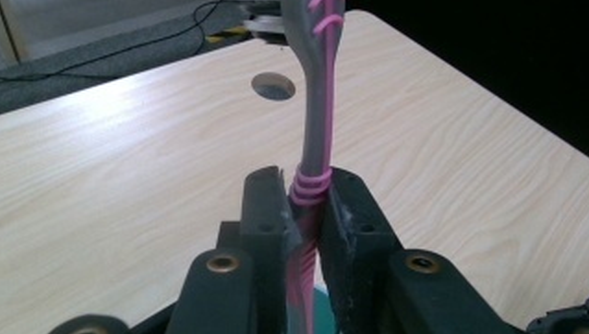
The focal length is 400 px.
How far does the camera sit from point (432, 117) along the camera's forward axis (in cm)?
46.9

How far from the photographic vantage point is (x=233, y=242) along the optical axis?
3.28 inches

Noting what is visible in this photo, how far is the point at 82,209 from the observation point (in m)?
0.293

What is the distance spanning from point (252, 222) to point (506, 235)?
359mm

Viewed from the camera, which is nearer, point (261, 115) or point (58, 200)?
point (58, 200)

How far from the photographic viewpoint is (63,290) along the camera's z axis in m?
0.252

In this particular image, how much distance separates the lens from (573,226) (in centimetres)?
40.3

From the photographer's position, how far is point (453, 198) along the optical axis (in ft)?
1.281

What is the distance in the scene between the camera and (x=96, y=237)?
0.926ft

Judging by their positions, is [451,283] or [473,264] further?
[473,264]

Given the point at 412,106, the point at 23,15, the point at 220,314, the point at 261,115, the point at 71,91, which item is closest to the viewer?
the point at 220,314

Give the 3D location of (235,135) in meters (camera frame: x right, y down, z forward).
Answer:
(-0.057, -0.030, 0.381)

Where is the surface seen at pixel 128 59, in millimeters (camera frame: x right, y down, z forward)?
(-635, -409, 1488)

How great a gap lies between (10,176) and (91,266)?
0.108 metres

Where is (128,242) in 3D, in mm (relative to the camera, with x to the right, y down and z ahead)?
(-123, 56, 285)

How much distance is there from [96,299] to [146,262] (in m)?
0.040

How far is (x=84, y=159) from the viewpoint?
0.324 meters

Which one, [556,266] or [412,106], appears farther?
[412,106]

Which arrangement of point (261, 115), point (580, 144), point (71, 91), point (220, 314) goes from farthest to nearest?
point (71, 91) > point (580, 144) > point (261, 115) > point (220, 314)

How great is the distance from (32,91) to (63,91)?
0.323 feet

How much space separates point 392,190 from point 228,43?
4.892ft

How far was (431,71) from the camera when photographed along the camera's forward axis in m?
0.534

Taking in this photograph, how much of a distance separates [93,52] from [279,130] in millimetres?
1354
